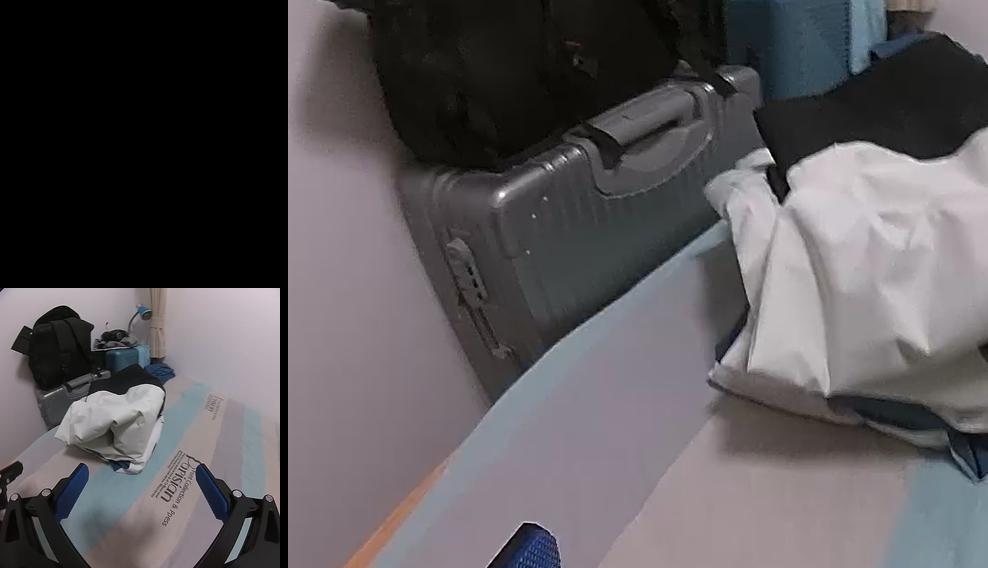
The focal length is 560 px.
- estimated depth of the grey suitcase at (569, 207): 737 mm
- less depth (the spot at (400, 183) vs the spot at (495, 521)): the spot at (495, 521)
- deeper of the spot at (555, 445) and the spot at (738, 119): the spot at (738, 119)
